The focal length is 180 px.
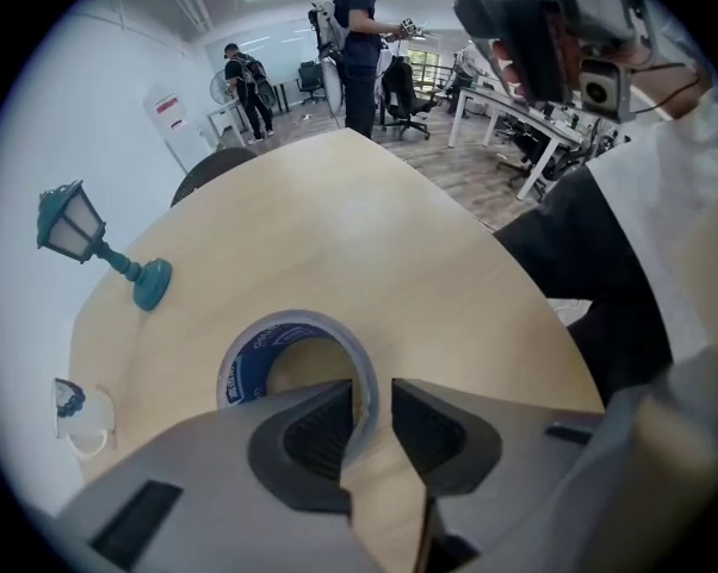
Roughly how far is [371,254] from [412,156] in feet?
6.100

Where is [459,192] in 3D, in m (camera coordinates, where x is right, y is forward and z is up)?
(0.797, 1.228, 0.762)

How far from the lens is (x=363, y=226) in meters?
0.186

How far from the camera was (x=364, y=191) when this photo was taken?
8.36 inches

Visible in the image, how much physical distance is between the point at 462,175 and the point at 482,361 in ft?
5.944

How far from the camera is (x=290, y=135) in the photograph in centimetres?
222.8

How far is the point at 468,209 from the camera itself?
3.756 feet

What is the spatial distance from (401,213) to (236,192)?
25.9 centimetres

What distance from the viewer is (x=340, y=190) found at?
0.216 metres

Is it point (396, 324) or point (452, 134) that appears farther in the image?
point (452, 134)

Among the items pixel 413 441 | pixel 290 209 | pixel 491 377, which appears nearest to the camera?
pixel 413 441

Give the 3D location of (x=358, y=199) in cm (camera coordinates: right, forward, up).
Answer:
(-0.1, 20.6, 10.5)

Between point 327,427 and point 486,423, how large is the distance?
7.0cm

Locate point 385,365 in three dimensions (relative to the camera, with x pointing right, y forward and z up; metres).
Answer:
(0.020, 0.127, -0.059)

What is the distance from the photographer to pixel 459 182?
128.2 centimetres

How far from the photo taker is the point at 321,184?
8.89 inches

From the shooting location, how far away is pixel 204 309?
157 mm

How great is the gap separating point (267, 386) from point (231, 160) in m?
0.975

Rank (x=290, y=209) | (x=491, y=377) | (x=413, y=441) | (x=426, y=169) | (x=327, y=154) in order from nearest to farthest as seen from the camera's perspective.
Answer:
1. (x=413, y=441)
2. (x=491, y=377)
3. (x=290, y=209)
4. (x=327, y=154)
5. (x=426, y=169)

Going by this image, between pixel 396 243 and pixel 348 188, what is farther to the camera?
pixel 348 188

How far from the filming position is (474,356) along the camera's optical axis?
123 millimetres

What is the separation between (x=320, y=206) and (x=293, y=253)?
7.1cm

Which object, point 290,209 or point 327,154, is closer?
point 290,209
